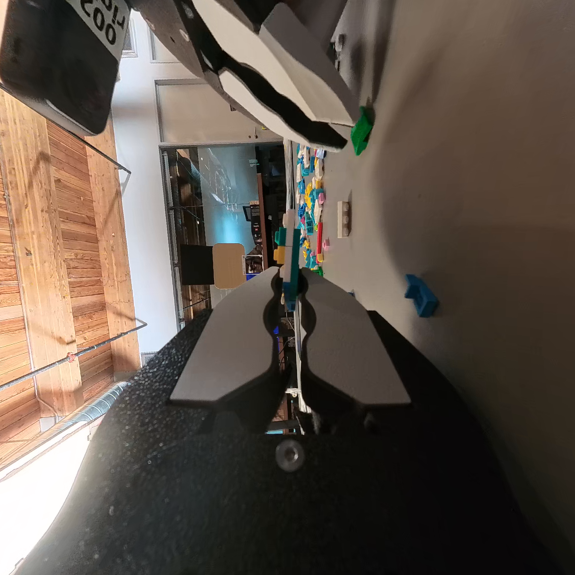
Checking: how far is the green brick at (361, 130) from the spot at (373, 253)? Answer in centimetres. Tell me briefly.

Somewhere around 6.5 centimetres.

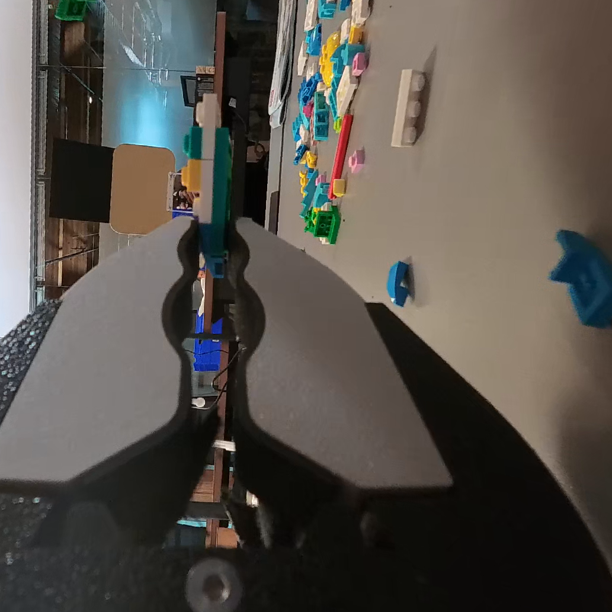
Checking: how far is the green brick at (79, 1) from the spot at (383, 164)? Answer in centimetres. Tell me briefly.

Somewhere around 13.0 centimetres.

